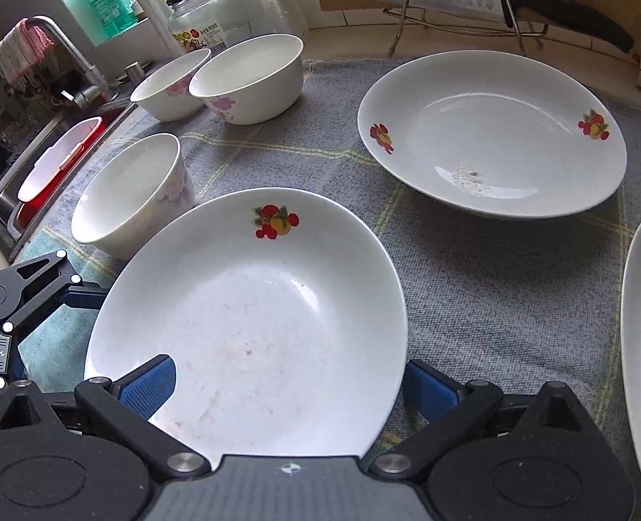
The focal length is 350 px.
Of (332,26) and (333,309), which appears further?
(332,26)

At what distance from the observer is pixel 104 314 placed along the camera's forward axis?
0.586ft

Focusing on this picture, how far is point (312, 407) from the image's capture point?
0.470ft

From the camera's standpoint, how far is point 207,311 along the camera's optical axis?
195 mm

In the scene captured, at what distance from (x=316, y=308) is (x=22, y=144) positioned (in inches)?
44.07

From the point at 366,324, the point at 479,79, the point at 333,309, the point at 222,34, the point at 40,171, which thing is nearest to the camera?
the point at 366,324

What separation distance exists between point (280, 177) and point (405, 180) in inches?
4.22

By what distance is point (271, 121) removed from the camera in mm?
299

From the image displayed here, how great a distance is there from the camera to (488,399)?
80 millimetres

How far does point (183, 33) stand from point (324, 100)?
0.260 metres

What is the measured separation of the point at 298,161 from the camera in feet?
0.835

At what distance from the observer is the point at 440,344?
0.155 m

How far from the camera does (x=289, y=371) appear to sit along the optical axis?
16.3cm

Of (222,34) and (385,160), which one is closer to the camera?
(385,160)

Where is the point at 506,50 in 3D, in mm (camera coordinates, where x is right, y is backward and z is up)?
(195, -280, 216)

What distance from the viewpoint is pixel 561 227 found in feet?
0.544

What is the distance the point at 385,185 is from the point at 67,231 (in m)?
0.338

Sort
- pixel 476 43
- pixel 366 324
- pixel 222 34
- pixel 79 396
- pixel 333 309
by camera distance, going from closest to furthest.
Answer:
pixel 79 396 → pixel 366 324 → pixel 333 309 → pixel 476 43 → pixel 222 34

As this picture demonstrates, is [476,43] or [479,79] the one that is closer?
[479,79]

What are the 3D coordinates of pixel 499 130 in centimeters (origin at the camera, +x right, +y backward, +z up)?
(12.5, -21.1, 9.0)

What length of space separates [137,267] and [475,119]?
250mm

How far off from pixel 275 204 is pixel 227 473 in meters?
0.157

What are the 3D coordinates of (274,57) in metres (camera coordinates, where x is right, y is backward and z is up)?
(-0.040, -0.297, 0.195)
